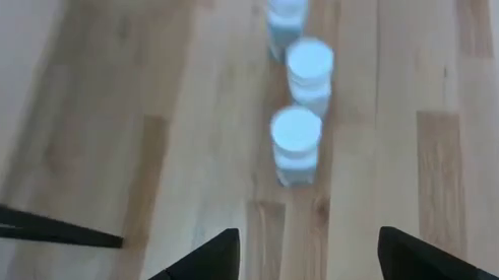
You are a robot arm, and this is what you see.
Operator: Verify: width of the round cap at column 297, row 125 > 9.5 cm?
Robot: No
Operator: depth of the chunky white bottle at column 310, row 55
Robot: About 27.8 cm
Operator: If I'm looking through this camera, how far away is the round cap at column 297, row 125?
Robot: About 25.8 cm
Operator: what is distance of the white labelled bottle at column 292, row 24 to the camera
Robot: About 31.7 cm
